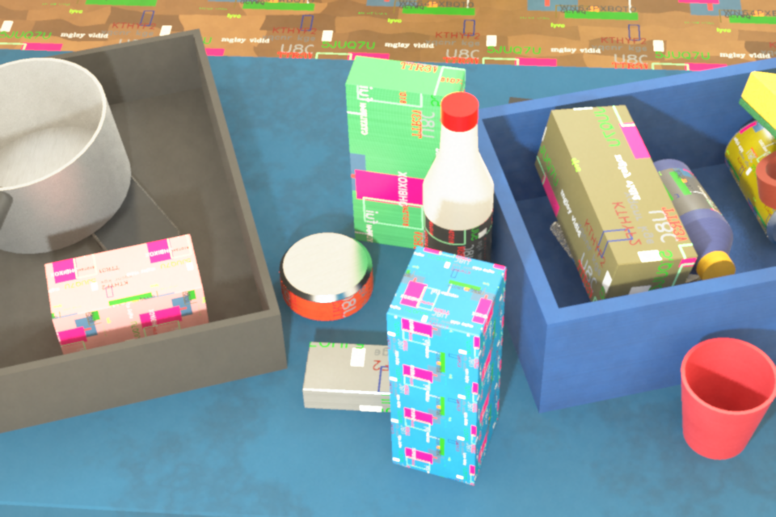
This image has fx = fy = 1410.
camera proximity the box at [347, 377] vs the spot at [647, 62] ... The box at [347, 377].
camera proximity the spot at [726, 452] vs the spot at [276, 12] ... The spot at [726, 452].
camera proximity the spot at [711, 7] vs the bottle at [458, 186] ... The bottle at [458, 186].
